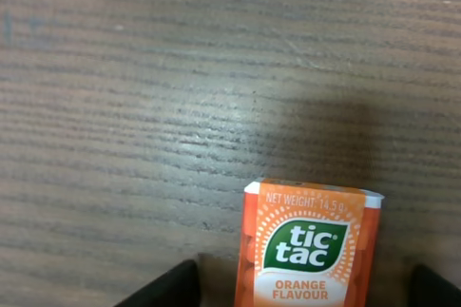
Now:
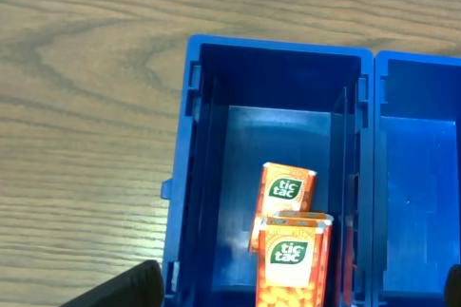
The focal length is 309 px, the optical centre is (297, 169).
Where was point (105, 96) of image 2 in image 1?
out of view
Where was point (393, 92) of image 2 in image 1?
out of view
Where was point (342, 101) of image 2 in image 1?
out of view
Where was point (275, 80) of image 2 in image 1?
out of view
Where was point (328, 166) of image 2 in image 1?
out of view
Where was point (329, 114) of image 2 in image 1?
out of view
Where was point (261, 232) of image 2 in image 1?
moved
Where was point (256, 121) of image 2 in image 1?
out of view
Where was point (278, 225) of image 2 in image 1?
moved
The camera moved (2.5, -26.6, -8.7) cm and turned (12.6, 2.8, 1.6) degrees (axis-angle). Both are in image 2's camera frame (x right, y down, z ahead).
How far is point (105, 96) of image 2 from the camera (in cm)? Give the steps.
In image 1: out of view, so can't triangulate
Estimated depth: about 23.8 cm
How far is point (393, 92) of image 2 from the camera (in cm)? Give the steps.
In image 1: out of view, so can't triangulate
Estimated depth: about 20.7 cm
